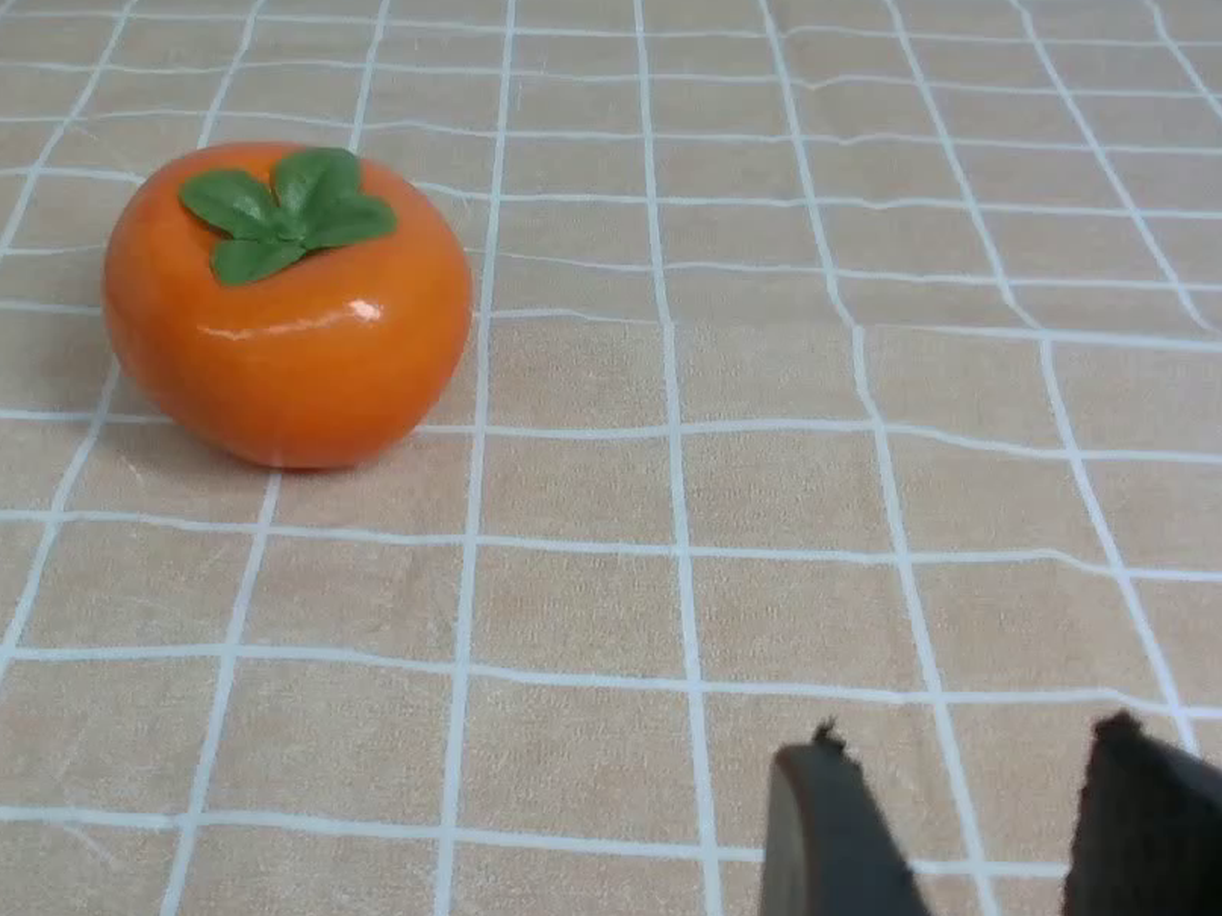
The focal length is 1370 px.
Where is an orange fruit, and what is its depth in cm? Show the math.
Location: (285, 283)
Edges: (103, 288), (469, 323)
Apparent span = √((469 − 103)² + (323 − 288)²) = 368 px
Physical span ≈ 8.3 cm
Depth = focal length × physical span / apparent span = 1370 × 8.3 / 368 = 30.9 cm
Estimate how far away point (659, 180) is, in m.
0.427
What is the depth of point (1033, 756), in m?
0.268
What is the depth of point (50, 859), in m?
0.254
